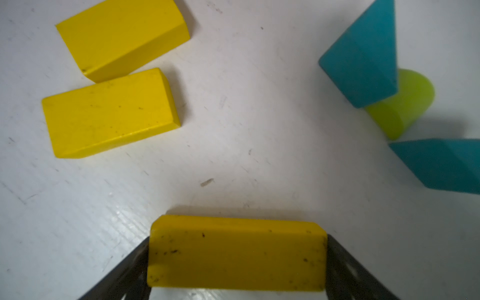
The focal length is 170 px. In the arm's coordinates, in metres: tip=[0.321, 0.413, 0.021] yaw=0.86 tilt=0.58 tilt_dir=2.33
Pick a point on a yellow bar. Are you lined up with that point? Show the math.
Yellow bar: at (236, 257)
Going straight down, the gripper lands at: (239, 244)
Gap right in the picture ≈ -0.002 m
Gap up in the picture ≈ 0.002 m
Picture right, in the arm's axes = (cos(yaw), sin(yaw)) = (cos(0.86), sin(0.86)) = (0.652, 0.758)
Picture up, in the arm's axes = (-sin(yaw), cos(yaw)) = (-0.758, 0.652)
Move = gap right × picture right + gap up × picture up = -0.002 × (0.652, 0.758) + 0.002 × (-0.758, 0.652) = (-0.003, 0.000) m
Target = tip + move = (0.321, 0.413) + (-0.003, 0.000) = (0.318, 0.413) m
Length of the move = √((-0.003)² + 0.000²) = 0.003 m
Lined up (within 0.02 m)? 0.003 < 0.02, so yes
